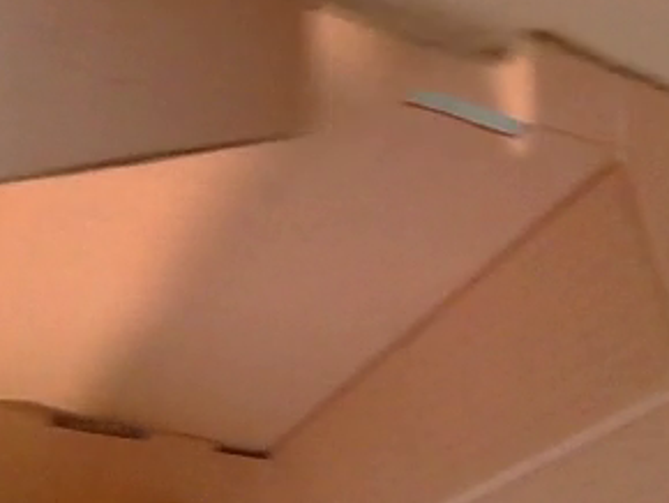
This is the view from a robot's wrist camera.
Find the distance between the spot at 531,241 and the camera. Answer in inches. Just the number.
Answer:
6.1
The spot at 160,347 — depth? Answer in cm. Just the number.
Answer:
18.7
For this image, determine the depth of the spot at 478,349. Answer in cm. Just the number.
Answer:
16.6
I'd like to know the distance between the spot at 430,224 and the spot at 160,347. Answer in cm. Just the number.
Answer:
6.6
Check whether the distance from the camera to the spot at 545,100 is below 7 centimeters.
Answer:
No.
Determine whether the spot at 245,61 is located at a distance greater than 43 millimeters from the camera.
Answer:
Yes.
